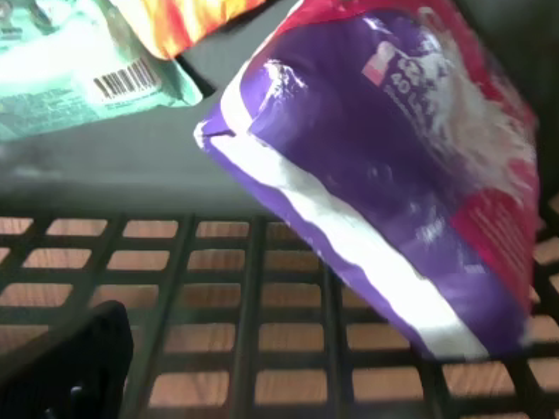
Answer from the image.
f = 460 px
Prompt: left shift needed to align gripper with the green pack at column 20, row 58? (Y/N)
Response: Y

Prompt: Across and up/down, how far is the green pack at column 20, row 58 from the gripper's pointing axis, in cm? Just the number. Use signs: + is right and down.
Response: [-13.3, -3.0]

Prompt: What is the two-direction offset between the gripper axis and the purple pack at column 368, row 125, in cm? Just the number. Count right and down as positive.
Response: [0.7, -2.5]

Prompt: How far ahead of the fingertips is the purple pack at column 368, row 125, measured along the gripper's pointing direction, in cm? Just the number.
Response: 5.2

